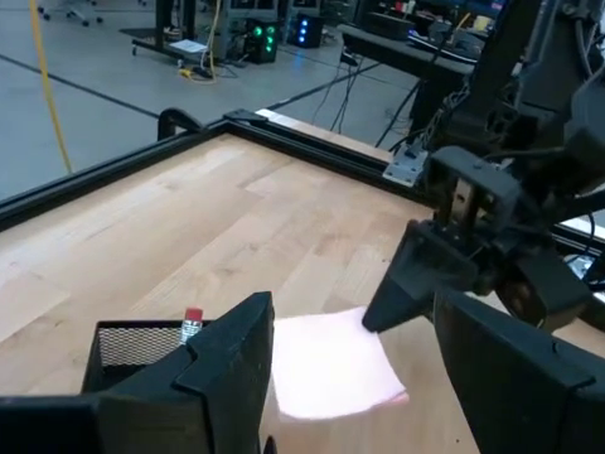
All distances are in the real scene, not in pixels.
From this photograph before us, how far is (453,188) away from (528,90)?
15.5 centimetres

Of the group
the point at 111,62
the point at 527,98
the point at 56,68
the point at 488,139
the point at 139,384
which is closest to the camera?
the point at 139,384

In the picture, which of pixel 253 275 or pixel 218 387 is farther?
pixel 253 275

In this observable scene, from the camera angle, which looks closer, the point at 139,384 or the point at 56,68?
the point at 139,384

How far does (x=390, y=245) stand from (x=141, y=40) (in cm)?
453.6

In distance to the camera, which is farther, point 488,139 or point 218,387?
point 488,139

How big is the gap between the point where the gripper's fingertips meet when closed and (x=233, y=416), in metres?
0.047

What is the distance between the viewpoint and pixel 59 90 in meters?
2.977

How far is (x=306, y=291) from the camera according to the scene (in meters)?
0.403

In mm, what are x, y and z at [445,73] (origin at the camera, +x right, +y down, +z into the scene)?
(364, -389, 1027)

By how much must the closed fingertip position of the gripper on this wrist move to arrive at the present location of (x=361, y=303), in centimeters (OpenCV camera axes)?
(4.5, 5.6, 29.5)

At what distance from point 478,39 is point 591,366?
127.1cm

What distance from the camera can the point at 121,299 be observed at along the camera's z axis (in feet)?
1.143

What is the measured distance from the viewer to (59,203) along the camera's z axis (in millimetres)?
439

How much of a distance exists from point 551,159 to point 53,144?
257.9 centimetres

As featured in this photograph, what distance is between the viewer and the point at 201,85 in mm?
3732

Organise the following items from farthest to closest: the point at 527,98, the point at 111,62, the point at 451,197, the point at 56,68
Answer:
the point at 111,62 → the point at 56,68 → the point at 527,98 → the point at 451,197

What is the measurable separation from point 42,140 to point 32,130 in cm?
15.1

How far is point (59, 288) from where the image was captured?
34.4 cm

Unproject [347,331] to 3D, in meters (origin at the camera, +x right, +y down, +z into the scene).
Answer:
(0.030, 0.070, 0.272)

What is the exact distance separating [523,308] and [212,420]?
27.7 cm

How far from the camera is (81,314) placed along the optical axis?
32.6cm

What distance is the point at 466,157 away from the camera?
24.2 centimetres

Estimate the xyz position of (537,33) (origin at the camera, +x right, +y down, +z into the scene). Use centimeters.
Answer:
(20.3, -16.7, 34.5)

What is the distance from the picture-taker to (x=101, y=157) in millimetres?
2283

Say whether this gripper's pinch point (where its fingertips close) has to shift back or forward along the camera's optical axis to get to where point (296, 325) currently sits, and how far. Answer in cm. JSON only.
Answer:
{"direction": "forward", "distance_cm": 16.3}

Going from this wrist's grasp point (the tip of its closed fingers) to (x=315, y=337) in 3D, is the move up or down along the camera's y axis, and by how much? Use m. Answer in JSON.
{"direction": "down", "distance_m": 0.052}
